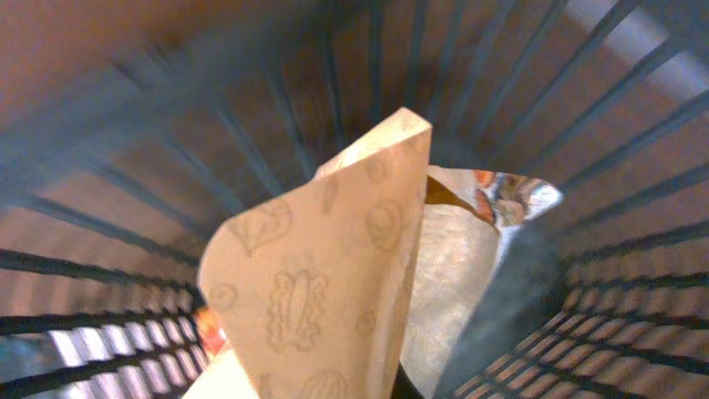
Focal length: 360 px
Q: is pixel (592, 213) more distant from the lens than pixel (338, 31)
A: yes
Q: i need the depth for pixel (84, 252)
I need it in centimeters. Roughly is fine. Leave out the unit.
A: 23
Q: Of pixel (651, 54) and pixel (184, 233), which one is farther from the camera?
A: pixel (184, 233)
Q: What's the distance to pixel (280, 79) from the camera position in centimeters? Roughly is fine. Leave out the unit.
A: 22
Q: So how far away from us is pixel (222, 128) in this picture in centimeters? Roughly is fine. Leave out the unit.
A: 22
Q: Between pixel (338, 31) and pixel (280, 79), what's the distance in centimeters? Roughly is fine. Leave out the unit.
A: 5
